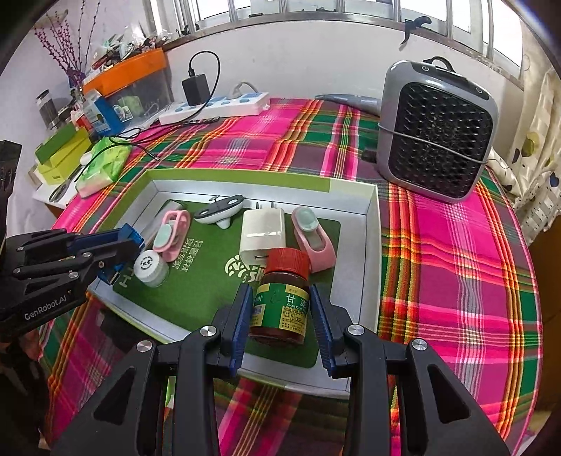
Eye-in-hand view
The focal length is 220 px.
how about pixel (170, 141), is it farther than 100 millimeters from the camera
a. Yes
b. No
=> a. Yes
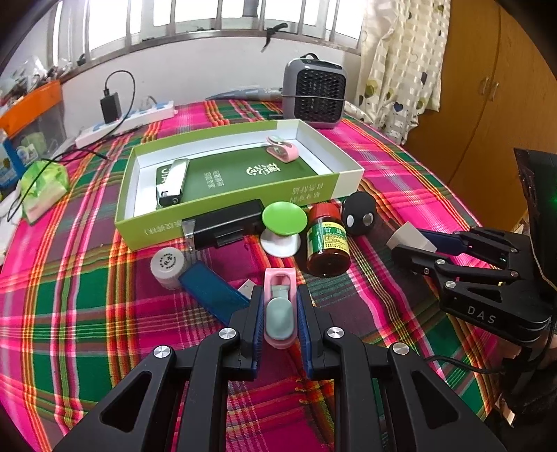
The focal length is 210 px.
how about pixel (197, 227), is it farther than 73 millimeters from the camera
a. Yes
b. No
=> a. Yes
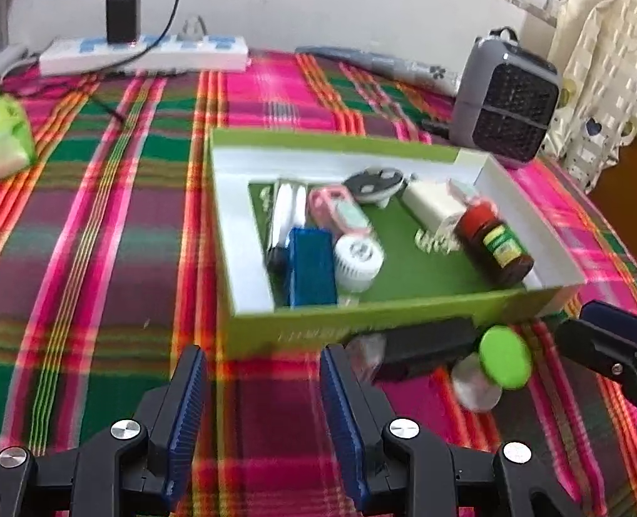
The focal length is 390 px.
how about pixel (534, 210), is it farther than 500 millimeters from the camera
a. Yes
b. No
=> b. No
